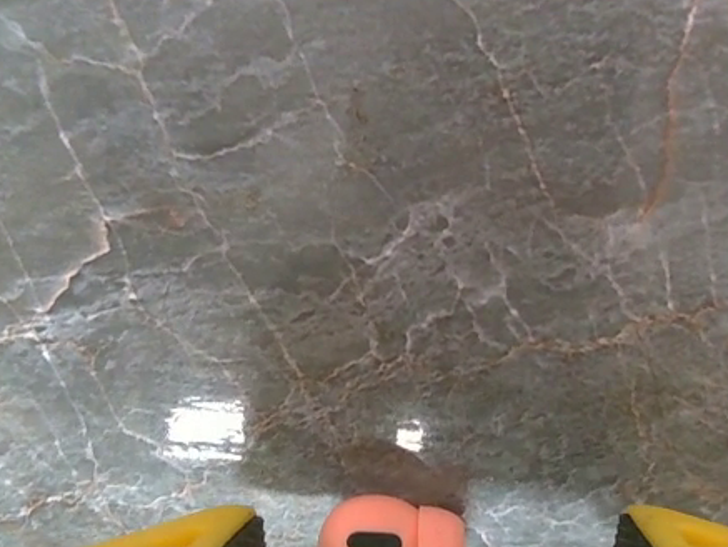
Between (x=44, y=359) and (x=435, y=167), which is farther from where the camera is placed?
(x=44, y=359)

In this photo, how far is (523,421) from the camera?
0.306ft

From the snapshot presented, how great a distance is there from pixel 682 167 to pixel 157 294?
76mm

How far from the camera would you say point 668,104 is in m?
0.078

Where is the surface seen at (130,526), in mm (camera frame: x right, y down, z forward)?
(-39, 43, 114)

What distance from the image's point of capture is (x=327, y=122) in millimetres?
88

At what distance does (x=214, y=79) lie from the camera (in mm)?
90

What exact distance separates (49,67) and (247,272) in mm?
39

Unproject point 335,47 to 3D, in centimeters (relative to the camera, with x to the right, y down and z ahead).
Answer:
(-0.3, -2.9, 8.6)

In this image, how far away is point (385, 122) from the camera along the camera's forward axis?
87 millimetres

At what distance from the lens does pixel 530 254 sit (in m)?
0.087

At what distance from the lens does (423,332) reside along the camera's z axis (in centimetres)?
9.3

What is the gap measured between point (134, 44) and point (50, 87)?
0.014 metres

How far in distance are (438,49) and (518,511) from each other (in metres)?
0.068

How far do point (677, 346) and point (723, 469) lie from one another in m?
0.021

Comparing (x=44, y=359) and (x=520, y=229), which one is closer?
(x=520, y=229)

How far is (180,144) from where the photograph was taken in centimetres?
9.4

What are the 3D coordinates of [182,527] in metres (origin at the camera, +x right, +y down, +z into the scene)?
(-0.022, 0.032, 0.083)

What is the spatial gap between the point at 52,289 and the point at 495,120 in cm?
7.1

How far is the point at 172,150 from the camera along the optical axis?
94 millimetres
